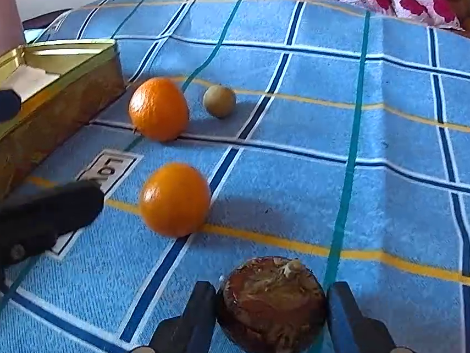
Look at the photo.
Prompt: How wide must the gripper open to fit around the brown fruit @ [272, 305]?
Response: about 0.037 meters

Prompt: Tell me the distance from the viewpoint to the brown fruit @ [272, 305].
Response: about 0.108 meters

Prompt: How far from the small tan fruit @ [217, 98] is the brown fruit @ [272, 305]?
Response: about 0.188 meters

